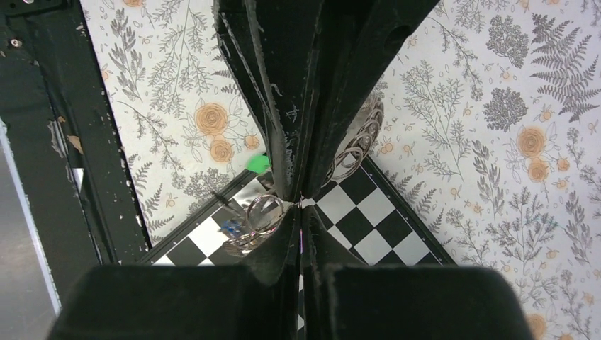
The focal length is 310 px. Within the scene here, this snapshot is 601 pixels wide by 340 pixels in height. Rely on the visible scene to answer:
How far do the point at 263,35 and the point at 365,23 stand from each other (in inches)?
1.11

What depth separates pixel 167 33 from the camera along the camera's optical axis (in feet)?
1.22

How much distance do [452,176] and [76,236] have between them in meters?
0.49

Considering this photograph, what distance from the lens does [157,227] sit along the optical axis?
15.07 inches

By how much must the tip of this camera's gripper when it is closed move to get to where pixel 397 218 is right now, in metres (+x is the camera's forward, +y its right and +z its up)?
(0.235, 0.120, -0.038)

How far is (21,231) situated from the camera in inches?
14.49

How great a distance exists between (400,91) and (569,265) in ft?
1.14

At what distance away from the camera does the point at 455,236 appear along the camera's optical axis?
0.41 metres

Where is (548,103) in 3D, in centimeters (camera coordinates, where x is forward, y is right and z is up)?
(41.5, 33.6, 9.5)

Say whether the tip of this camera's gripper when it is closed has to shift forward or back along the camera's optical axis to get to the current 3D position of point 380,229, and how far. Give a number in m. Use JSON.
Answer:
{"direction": "forward", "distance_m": 0.234}

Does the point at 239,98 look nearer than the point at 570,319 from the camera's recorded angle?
Yes

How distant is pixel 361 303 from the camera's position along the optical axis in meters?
0.03

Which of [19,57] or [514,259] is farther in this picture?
[514,259]

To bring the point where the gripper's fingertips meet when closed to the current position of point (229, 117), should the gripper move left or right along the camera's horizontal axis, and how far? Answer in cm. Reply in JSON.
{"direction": "left", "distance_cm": 9.2}

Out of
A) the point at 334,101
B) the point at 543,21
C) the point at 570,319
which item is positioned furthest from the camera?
the point at 570,319

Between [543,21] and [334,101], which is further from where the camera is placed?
[543,21]

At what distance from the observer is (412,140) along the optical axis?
402 mm

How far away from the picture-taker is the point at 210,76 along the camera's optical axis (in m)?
0.38

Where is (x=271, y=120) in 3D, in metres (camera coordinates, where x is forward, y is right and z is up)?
(0.109, -0.011, 0.019)

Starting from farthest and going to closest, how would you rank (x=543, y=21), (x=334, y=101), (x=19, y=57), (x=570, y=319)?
(x=570, y=319) → (x=543, y=21) → (x=19, y=57) → (x=334, y=101)

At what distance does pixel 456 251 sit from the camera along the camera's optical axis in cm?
41.5

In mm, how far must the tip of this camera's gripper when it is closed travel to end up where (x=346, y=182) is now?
234

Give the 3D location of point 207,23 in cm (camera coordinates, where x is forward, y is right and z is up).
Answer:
(37.4, -11.8, 18.4)

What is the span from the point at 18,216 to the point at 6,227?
0.062 ft

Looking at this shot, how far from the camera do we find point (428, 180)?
16.01 inches

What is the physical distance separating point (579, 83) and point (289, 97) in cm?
51.0

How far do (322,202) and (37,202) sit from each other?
0.34 m
